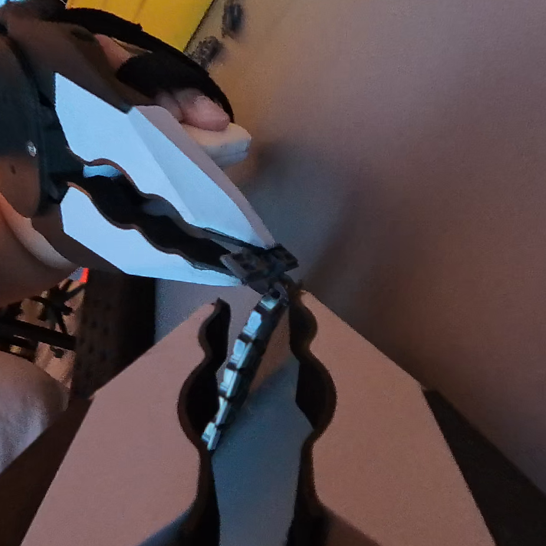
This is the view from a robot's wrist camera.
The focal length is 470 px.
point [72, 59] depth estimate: 17.4 centimetres
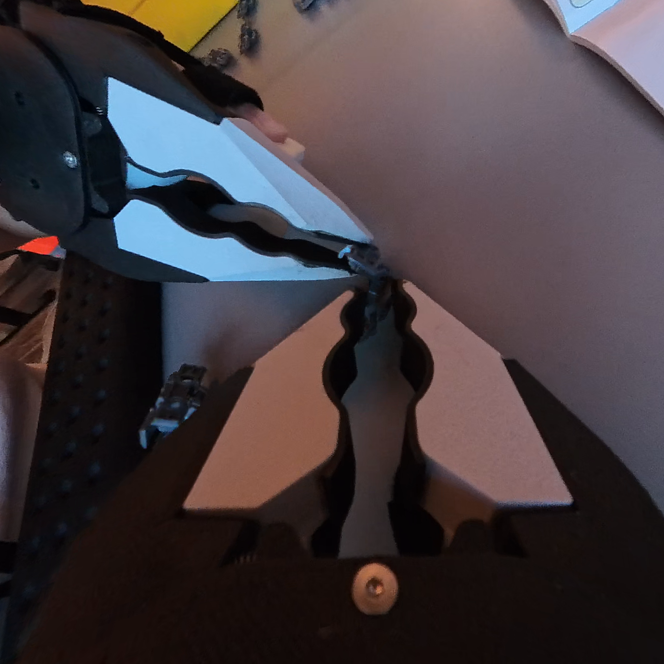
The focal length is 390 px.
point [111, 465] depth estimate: 21.3 centimetres
